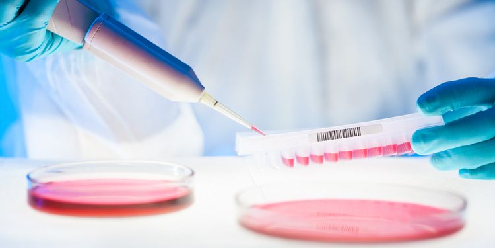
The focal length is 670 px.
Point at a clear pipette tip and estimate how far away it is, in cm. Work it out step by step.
Location: (226, 111)
Edges: (200, 96), (264, 135)
Apparent size = √((264 - 200)² + (135 - 96)²) = 75 px
True size ≈ 4.5 cm
Depth = focal length × true size / apparent size = 670 × 4.5 / 75 = 40.2 cm
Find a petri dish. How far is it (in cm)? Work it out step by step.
Location: (350, 211)
Edges: (237, 207), (461, 213)
Apparent size = √((461 - 237)² + (213 - 207)²) = 224 px
True size ≈ 11.5 cm
Depth = focal length × true size / apparent size = 670 × 11.5 / 224 = 34.4 cm
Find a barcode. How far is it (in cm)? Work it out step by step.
Location: (338, 134)
Edges: (316, 137), (360, 131)
Apparent size = √((360 - 316)² + (137 - 131)²) = 44 px
True size ≈ 2.5 cm
Depth = focal length × true size / apparent size = 670 × 2.5 / 44 = 38.1 cm
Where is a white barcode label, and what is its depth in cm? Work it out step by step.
Location: (345, 133)
Edges: (309, 137), (383, 127)
Apparent size = √((383 - 309)² + (137 - 127)²) = 75 px
True size ≈ 4.2 cm
Depth = focal length × true size / apparent size = 670 × 4.2 / 75 = 37.5 cm
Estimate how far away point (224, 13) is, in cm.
55.6
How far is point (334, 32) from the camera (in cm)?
55.8
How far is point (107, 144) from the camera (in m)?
0.58
